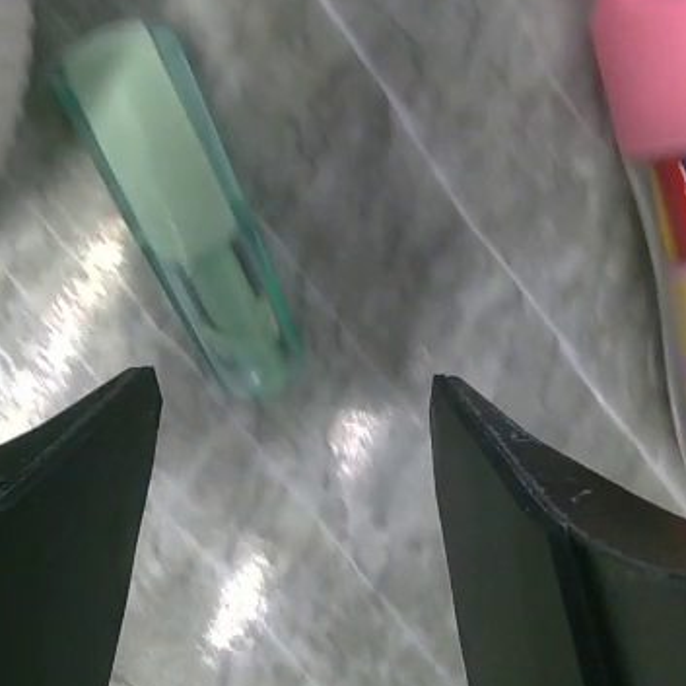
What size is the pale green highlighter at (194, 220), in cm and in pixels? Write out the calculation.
Actual size ≈ 8.9 cm
Edges: (99, 30), (279, 390)
Size in pixels = sqrt((279 - 99)^2 + (390 - 30)^2) = 402 px
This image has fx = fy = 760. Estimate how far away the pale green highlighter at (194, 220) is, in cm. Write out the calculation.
Distance = focal length * actual size / size in pixels = 760 * 8.9 / 402 = 16.8 cm
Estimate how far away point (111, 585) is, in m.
0.119
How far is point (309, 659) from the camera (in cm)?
20.1
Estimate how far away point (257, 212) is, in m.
0.175
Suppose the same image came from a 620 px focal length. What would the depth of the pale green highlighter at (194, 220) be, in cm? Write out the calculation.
Distance = focal length * actual size / size in pixels = 620 * 8.9 / 402 = 13.7 cm
